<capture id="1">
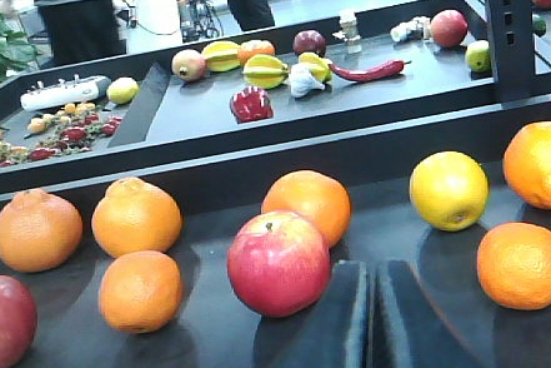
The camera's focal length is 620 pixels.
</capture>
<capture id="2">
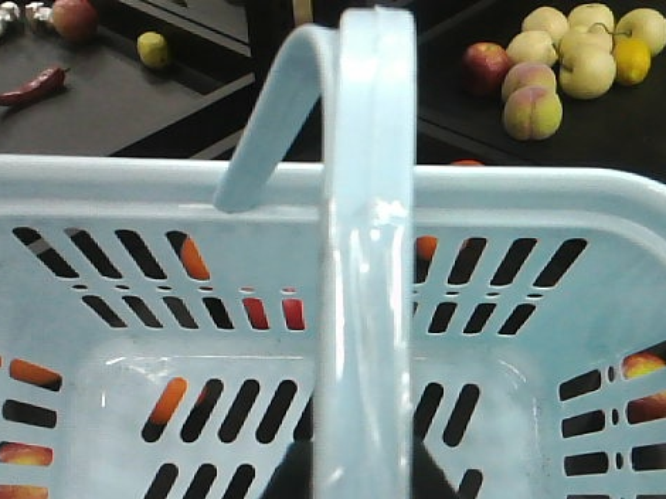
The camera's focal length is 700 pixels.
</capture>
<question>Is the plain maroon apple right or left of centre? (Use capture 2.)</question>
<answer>Right.</answer>
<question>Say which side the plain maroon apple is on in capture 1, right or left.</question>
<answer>Left.</answer>
